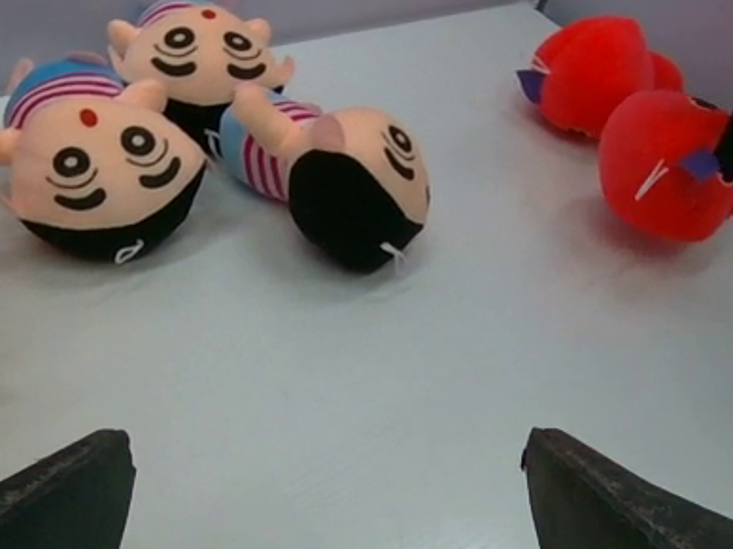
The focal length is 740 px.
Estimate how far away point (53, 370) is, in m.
0.446
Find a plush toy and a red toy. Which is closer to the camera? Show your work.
Plush toy: pixel (660, 172), depth ~ 55.8 cm
Red toy: pixel (597, 59), depth ~ 65.4 cm
Compare the depths: 55.8 < 65.4
Closer to the camera: plush toy
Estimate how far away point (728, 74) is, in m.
0.798
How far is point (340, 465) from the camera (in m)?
0.441
